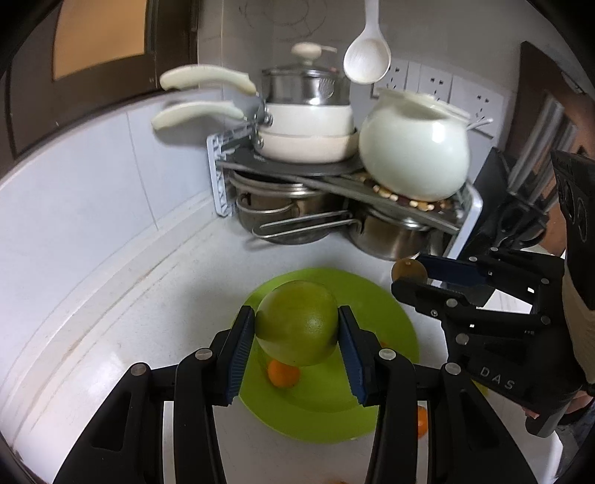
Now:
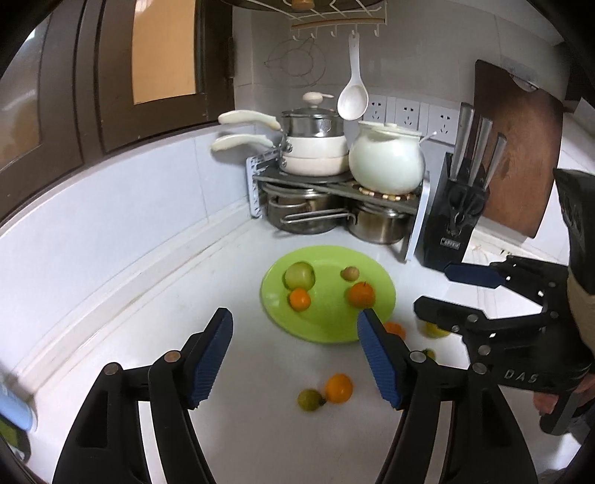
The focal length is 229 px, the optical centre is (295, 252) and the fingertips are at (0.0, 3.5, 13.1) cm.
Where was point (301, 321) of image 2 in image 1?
[284, 405]
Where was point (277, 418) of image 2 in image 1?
out of view
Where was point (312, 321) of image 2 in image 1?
[301, 405]
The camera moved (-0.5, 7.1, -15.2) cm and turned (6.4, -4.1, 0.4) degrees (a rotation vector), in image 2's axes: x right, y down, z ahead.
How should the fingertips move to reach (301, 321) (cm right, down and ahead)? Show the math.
In image 1: (284, 405)
Lens distortion: too large to triangulate
Depth by eye ~ 32.5 cm
Right of the camera ~ 0.9 cm
Down from the camera ~ 10.0 cm
Offset = (right, down, depth) - fingertips = (0.9, 10.0, 32.5) - (0.0, 3.5, 13.1) = (0.9, 6.5, 19.4) cm
Is that point where the fingertips would close? no
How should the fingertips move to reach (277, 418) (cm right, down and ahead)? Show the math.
In image 1: out of view, so can't triangulate
Depth by eye ~ 21.7 cm
Right of the camera ~ -2.1 cm
Down from the camera ~ 19.4 cm
Offset = (right, down, depth) - fingertips = (-2.1, 19.4, 21.7) - (0.0, 3.5, 13.1) = (-2.1, 15.9, 8.6) cm
Is that point where the fingertips would close? no
